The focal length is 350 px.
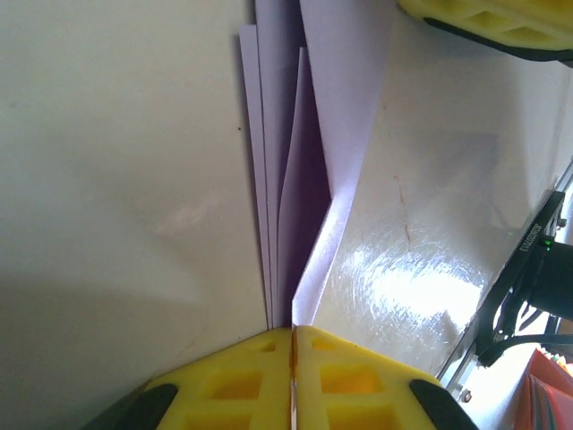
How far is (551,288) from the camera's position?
0.284m

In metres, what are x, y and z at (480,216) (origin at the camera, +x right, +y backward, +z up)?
(0.108, -0.195, -0.001)

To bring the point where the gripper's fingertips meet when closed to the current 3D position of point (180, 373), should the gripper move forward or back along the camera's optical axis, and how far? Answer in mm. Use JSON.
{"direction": "back", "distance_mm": 26}

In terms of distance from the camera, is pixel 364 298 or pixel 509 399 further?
pixel 509 399

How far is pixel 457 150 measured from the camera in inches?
5.83

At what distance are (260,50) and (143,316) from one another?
0.176 ft

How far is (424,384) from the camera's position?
0.206ft

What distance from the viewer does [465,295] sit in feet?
0.699

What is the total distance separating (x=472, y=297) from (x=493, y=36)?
0.182 metres

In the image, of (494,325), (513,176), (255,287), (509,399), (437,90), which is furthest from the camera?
(509,399)

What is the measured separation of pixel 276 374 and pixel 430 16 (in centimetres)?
9.6

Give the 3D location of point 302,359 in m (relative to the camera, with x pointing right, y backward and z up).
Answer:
(0.003, -0.072, -0.030)

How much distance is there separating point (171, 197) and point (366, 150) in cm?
5.9

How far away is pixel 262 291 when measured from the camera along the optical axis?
0.084 meters

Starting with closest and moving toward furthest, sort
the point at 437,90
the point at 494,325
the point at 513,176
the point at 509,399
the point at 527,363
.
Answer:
the point at 437,90
the point at 513,176
the point at 494,325
the point at 509,399
the point at 527,363

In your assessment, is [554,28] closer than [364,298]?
Yes

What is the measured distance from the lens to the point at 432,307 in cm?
17.5

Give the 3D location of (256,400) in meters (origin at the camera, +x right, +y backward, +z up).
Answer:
(-0.005, -0.059, -0.031)

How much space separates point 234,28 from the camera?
0.201ft

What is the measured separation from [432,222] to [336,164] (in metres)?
0.077

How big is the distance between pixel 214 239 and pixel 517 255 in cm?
30.1

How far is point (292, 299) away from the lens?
0.298ft

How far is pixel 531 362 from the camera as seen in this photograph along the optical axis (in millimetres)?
593

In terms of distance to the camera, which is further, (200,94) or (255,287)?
(255,287)

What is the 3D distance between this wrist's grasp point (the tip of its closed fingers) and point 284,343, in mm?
14

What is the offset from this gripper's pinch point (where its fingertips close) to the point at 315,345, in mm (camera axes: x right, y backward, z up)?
(5, 12, 5)

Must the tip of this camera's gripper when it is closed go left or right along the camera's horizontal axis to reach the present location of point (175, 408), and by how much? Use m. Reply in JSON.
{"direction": "left", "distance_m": 0.020}
